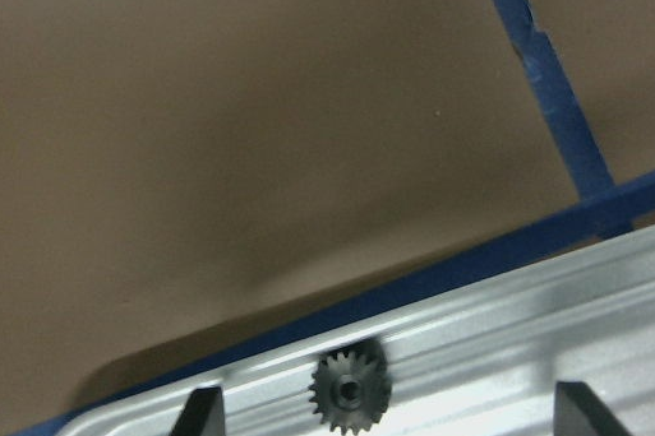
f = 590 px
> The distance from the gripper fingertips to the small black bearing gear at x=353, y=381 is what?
11 mm
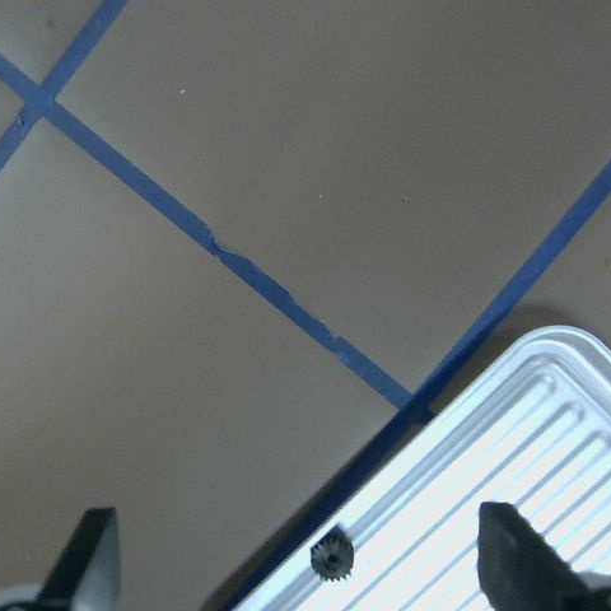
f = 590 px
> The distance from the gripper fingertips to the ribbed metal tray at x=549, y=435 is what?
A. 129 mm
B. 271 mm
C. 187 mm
C
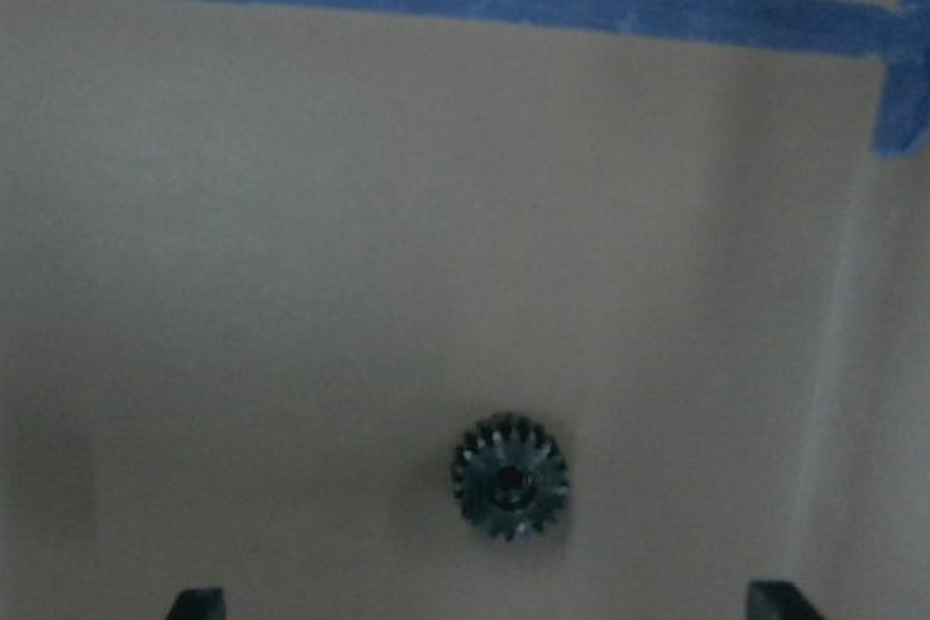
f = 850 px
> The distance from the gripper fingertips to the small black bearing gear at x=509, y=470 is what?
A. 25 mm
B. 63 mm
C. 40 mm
A
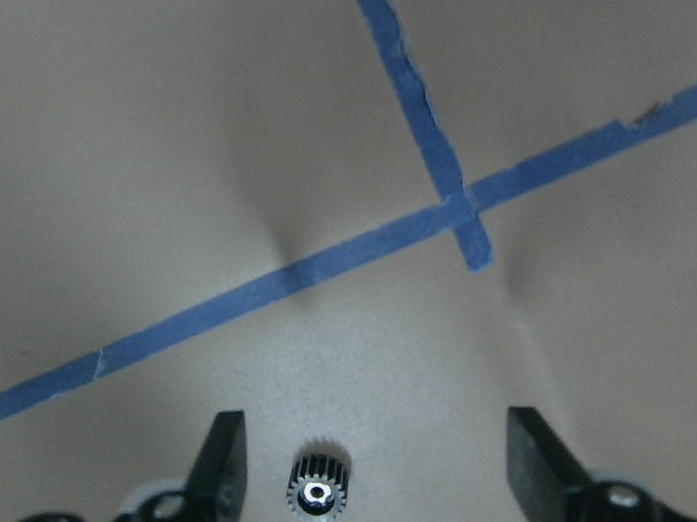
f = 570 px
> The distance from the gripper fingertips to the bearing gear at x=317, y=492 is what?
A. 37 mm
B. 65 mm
B
